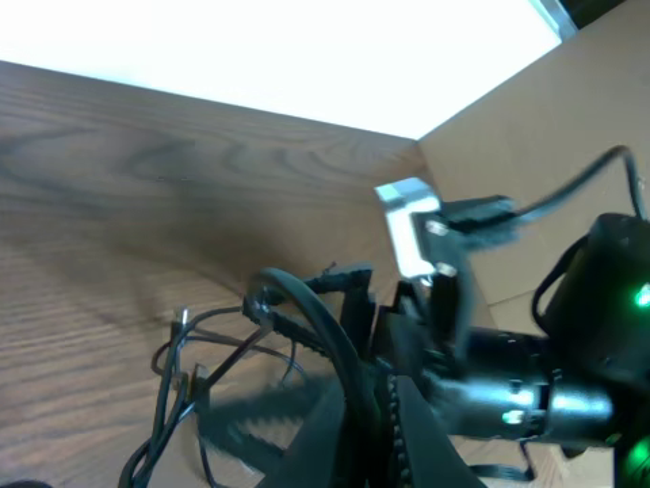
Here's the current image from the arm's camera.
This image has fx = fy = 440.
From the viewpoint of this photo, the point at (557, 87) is 79.5 cm away.
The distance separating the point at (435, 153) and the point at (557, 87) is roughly 28.5 cm.
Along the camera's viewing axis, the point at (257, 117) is 65.2 cm out.
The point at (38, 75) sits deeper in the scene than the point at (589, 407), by 25.2 cm.
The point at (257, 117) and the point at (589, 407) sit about 56.9 cm from each other.
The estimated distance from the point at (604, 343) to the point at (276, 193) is 48.6 cm.
